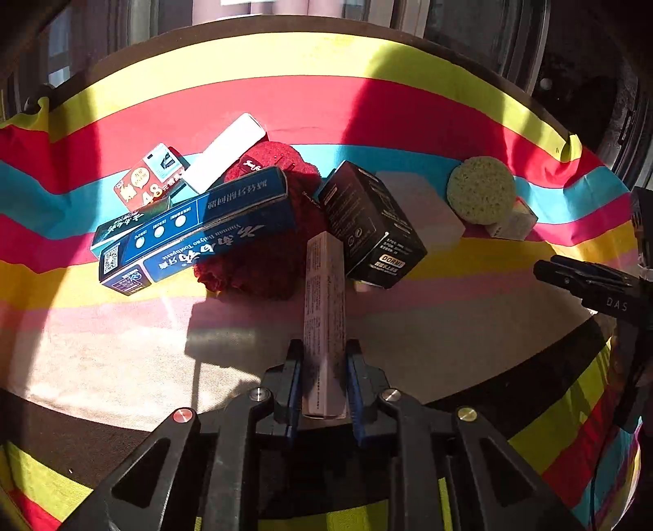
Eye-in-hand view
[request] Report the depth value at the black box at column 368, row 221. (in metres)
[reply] roughly 0.128 metres
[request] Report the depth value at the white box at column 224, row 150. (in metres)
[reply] roughly 0.151 metres
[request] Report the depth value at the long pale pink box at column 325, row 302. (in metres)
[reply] roughly 0.114 metres
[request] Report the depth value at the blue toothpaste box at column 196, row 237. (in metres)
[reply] roughly 0.107 metres
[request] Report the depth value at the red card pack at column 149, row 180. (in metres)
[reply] roughly 0.151 metres
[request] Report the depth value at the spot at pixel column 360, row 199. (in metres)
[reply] roughly 0.137 metres
